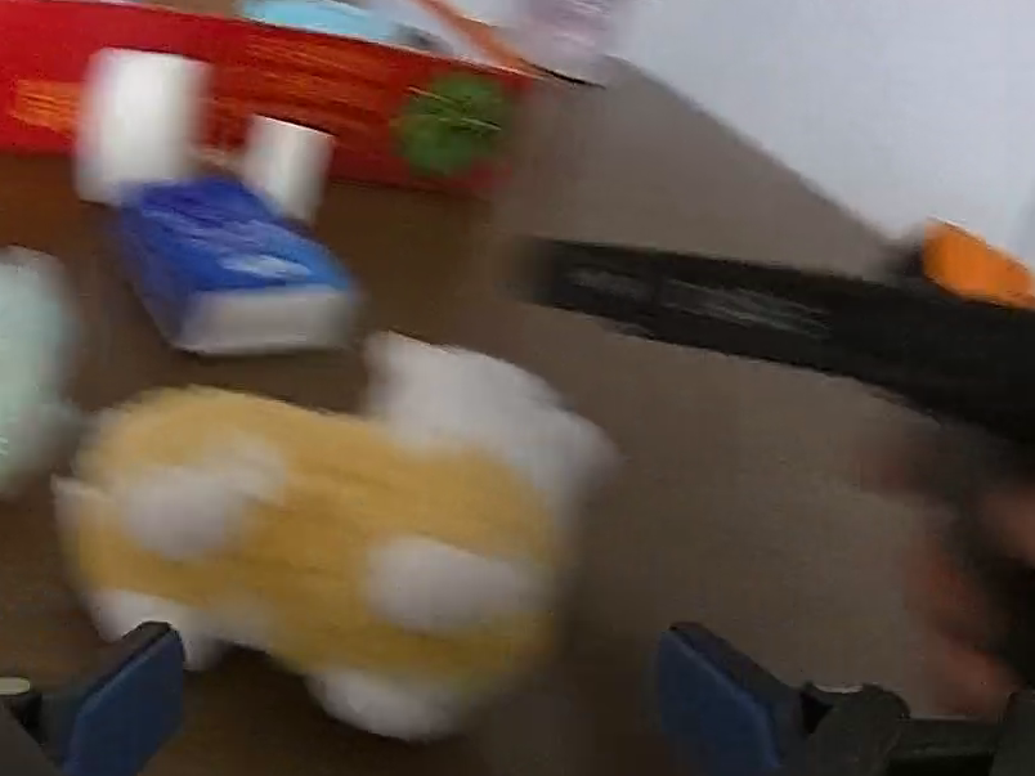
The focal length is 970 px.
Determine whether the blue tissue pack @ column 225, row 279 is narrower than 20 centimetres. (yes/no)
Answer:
Yes.
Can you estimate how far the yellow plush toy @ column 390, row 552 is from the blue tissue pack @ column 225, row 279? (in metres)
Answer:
I'd say 0.155 metres.
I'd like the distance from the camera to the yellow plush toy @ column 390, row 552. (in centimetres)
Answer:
16.1 centimetres from the camera.
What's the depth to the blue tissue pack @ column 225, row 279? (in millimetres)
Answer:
Close to 292 millimetres.
